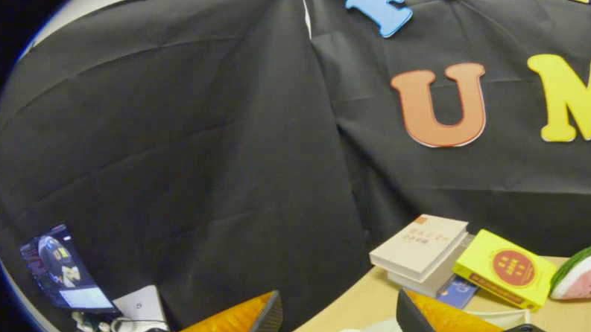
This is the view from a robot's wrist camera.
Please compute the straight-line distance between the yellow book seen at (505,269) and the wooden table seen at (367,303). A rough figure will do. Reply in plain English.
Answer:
approx 37 centimeters
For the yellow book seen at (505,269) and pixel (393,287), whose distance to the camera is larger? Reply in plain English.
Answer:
Pixel (393,287), it's more distant.
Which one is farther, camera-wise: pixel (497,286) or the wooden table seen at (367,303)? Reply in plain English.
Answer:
The wooden table seen at (367,303) is deeper.
